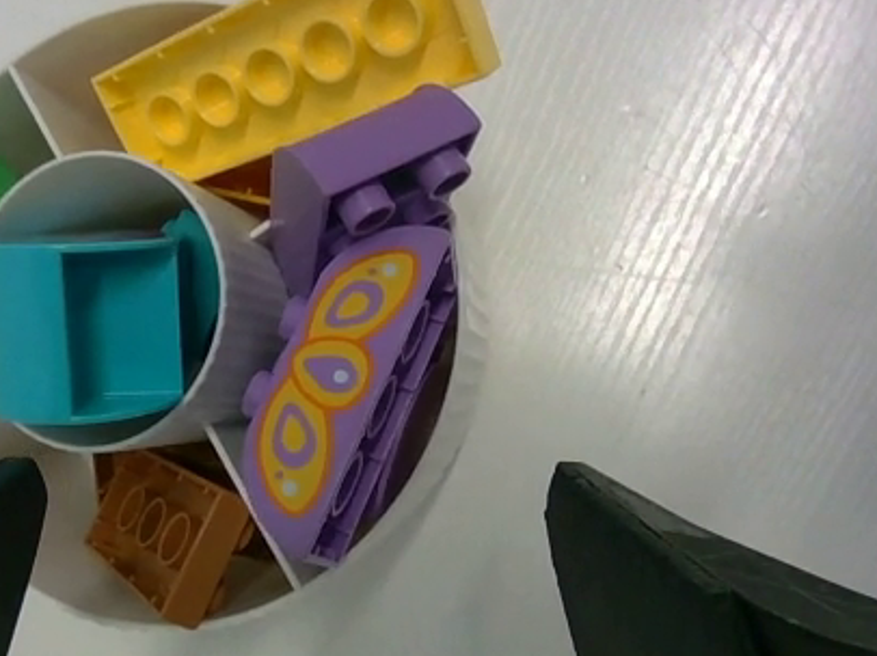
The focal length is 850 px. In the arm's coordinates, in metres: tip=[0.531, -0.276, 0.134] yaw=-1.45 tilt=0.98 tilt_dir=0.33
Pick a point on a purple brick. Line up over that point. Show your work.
Purple brick: at (387, 169)
Spot straight below the gripper: (290, 479)
Error right in the image ≈ 0.019 m
Error up in the image ≈ 0.053 m
Image right, in the arm's axes = (cos(yaw), sin(yaw)) = (cos(-1.45), sin(-1.45)) = (0.121, -0.993)
Image up, in the arm's axes = (-sin(yaw), cos(yaw)) = (0.993, 0.121)
Move = error right · image right + error up · image up = 0.019 · (0.121, -0.993) + 0.053 · (0.993, 0.121) = (0.055, -0.012) m
New position = tip + move = (0.531, -0.276) + (0.055, -0.012) = (0.586, -0.288) m
Distance to move = √(0.055² + (-0.012)²) = 0.056 m
Already lined up (within 0.02 m)? 0.056 ≥ 0.02, so no
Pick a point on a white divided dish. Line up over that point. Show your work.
White divided dish: at (37, 117)
Spot straight below the gripper: (290, 479)
Error right in the image ≈ -0.070 m
Error up in the image ≈ 0.083 m
Image right, in the arm's axes = (cos(yaw), sin(yaw)) = (cos(-1.45), sin(-1.45)) = (0.121, -0.993)
Image up, in the arm's axes = (-sin(yaw), cos(yaw)) = (0.993, 0.121)
Move = error right · image right + error up · image up = -0.070 · (0.121, -0.993) + 0.083 · (0.993, 0.121) = (0.074, 0.080) m
New position = tip + move = (0.531, -0.276) + (0.074, 0.080) = (0.605, -0.196) m
Distance to move = √(0.074² + 0.080²) = 0.109 m
Already lined up (within 0.02 m)? 0.109 ≥ 0.02, so no
